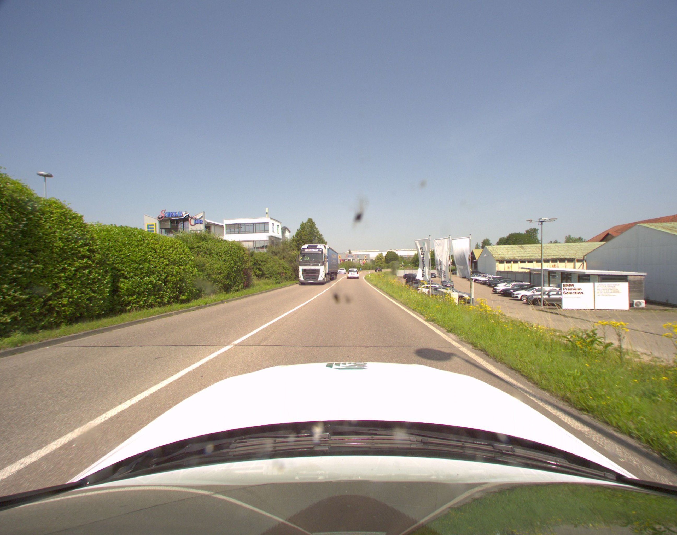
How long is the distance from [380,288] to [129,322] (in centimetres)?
1450

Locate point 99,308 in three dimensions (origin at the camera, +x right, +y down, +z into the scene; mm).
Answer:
(-6992, 1208, 7275)

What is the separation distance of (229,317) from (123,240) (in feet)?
15.4

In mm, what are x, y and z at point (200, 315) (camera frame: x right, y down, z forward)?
(-5088, 1741, 9002)

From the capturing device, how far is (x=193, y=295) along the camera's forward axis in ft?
36.7

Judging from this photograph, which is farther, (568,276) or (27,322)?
(568,276)

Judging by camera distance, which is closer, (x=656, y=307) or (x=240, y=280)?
(x=240, y=280)

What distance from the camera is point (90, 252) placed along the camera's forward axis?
7.30 m

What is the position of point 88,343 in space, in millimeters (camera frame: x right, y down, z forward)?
(-5811, 1755, 5788)

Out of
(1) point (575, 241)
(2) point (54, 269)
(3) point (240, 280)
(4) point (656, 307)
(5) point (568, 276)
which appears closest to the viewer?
(2) point (54, 269)

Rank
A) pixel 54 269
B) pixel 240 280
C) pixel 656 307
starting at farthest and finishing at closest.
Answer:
pixel 656 307 → pixel 240 280 → pixel 54 269

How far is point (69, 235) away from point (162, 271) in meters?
3.10

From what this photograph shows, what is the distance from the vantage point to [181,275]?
10.4 metres

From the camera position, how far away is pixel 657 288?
24485 mm

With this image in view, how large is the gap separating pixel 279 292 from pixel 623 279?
2905 cm

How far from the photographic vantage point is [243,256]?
1627 cm

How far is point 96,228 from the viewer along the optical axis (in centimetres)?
932

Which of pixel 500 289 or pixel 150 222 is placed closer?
pixel 500 289

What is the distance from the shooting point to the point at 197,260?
12367mm

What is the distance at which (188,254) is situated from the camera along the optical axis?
11.4 m

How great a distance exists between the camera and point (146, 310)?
30.1 ft

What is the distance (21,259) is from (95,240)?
2.18 metres

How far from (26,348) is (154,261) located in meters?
4.64
